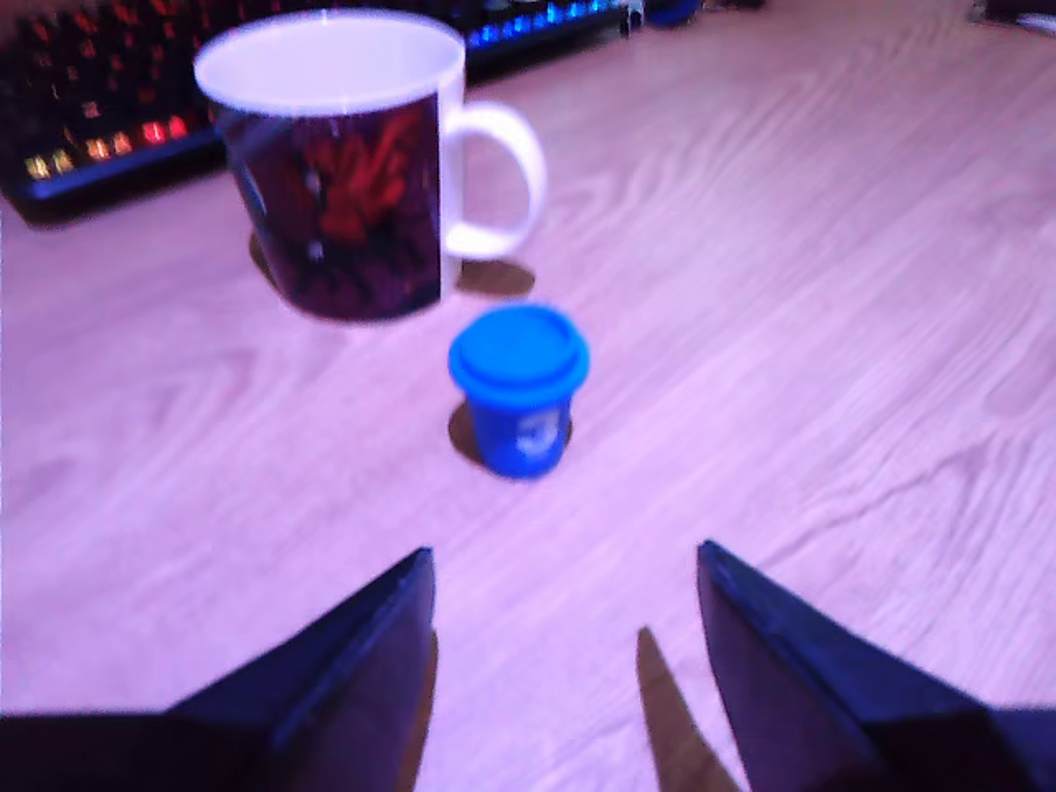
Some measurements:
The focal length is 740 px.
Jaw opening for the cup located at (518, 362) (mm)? roughly 33 millimetres
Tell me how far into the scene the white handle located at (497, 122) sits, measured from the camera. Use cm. roughly 22.7 centimetres
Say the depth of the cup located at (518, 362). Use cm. roughly 18.7 centimetres
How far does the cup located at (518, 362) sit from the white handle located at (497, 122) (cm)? roughly 8.5 centimetres
